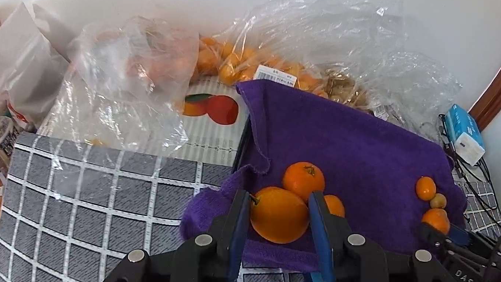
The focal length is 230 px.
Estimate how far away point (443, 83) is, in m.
0.325
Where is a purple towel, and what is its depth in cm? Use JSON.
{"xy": [371, 163], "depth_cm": 29.5}
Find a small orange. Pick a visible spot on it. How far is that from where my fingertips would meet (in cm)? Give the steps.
Where the fingertips would meet: pixel (278, 198), depth: about 13.1 cm
Small orange: pixel (302, 178), depth: about 21.0 cm
Ahead = object depth - fingertip depth = 21.0 - 13.1 = 7.9 cm
Right of the fingertips: about 2.2 cm
Down from the fingertips: about 0.2 cm
Distance = sqrt(ahead^2 + right^2 + down^2) = sqrt(7.9^2 + 2.2^2 + 0.2^2) = 8.2 cm
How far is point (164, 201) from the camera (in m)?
0.186
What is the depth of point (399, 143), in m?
0.322
